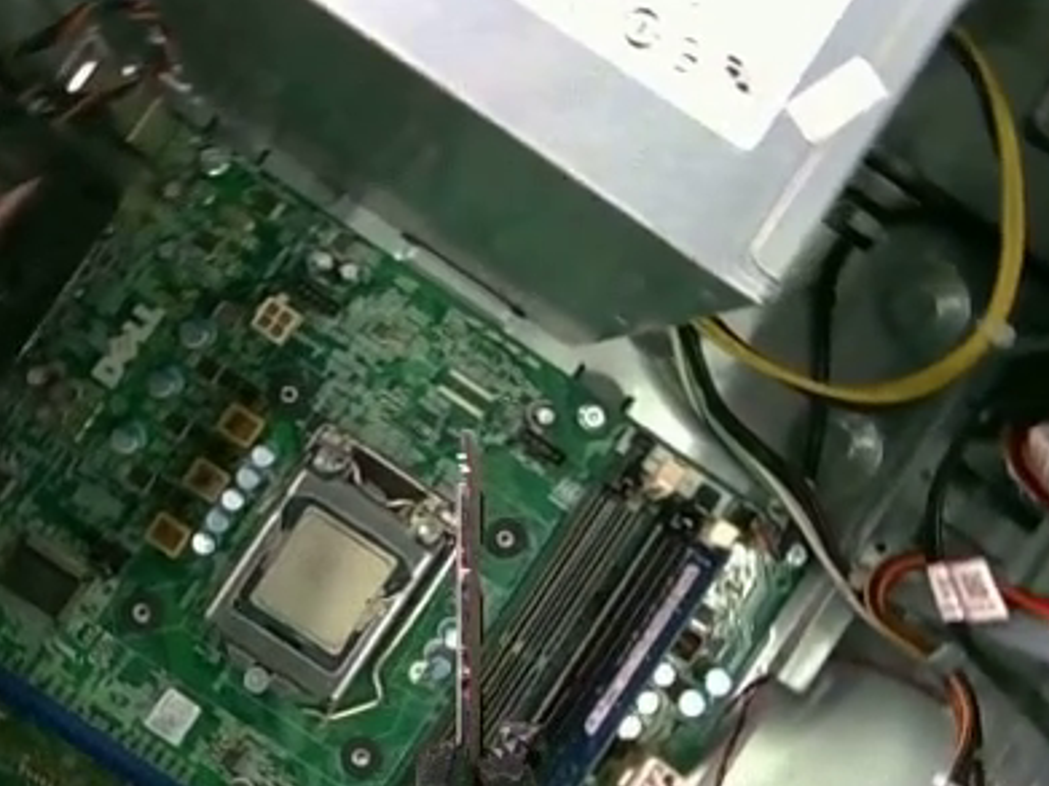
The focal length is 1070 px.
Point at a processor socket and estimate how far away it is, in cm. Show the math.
Position in the image: (350, 551)
Edges: (269, 669), (402, 474)
Size in the image = sqrt((402 - 269)**2 + (669 - 474)**2) = 236 px
True size ~ 6.6 cm
Depth = focal length * true size / size in the image = 1070 * 6.6 / 236 = 29.9 cm
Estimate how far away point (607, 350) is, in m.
0.322
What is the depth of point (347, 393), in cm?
30.8
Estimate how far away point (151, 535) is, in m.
0.297
